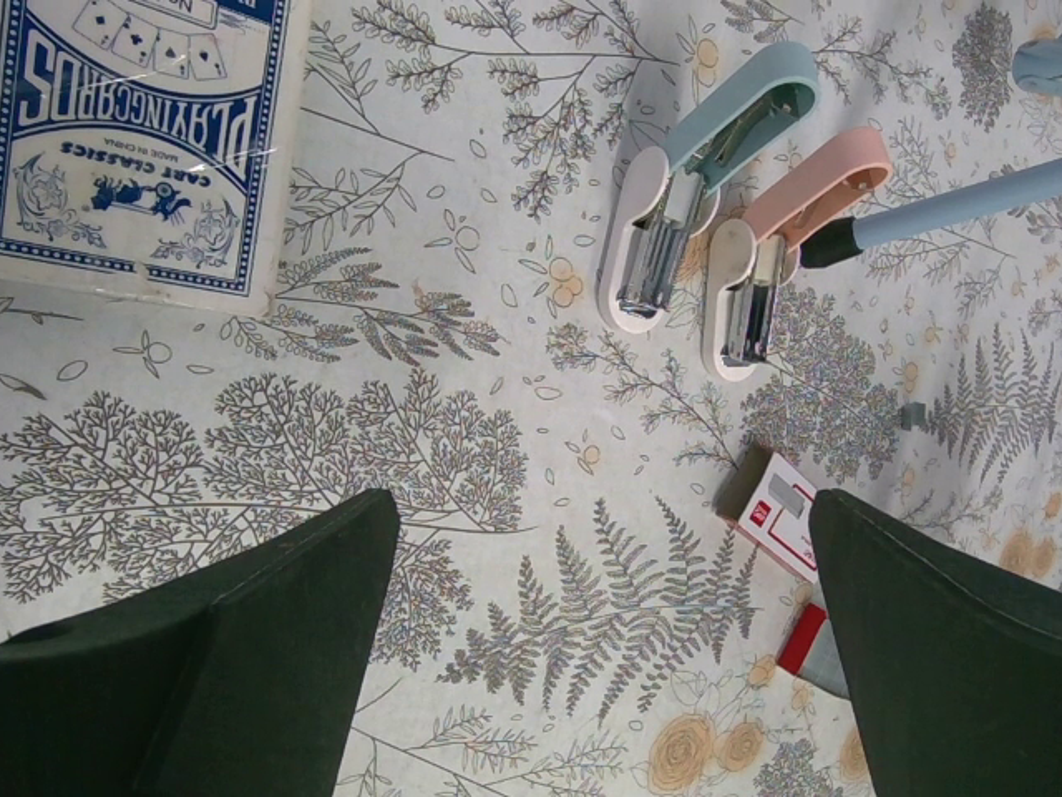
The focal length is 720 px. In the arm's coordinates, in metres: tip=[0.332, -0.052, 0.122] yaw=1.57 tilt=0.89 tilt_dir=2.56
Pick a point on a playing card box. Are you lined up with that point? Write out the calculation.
Playing card box: at (131, 95)
Going straight down, the gripper lands at: (425, 417)
Error right in the image ~ -0.075 m
Error up in the image ~ 0.089 m
Image right, in the arm's axes = (cos(yaw), sin(yaw)) = (cos(1.57), sin(1.57)) = (0.001, 1.000)
Image up, in the arm's axes = (-sin(yaw), cos(yaw)) = (-1.000, 0.001)
Move = error right * image right + error up * image up = -0.075 * (0.001, 1.000) + 0.089 * (-1.000, 0.001) = (-0.089, -0.075) m
Target = tip + move = (0.332, -0.052) + (-0.089, -0.075) = (0.243, -0.127) m
Length of the move = sqrt((-0.089)**2 + (-0.075)**2) = 0.116 m
Lined up (within 0.02 m)? 0.116 >= 0.02, so no
